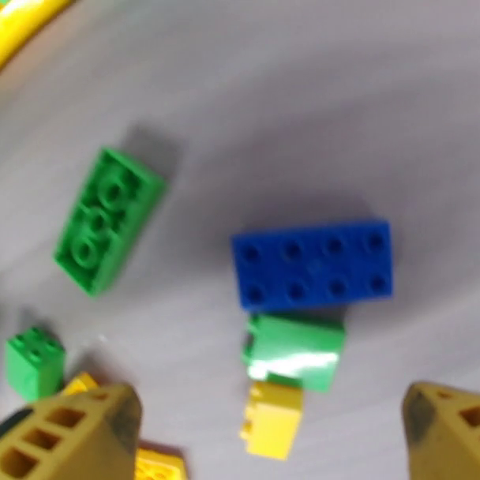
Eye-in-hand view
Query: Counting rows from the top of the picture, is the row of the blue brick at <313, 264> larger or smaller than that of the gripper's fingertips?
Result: The row number is smaller for the blue brick at <313, 264>.
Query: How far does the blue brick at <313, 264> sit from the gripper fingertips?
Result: I estimate 55 mm.
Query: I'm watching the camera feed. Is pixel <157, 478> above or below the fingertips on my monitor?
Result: Pixel <157, 478> appears below the fingertips in the picture.
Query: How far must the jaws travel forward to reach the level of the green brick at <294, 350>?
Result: Something like 41 mm.
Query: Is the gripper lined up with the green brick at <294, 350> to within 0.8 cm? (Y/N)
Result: N.
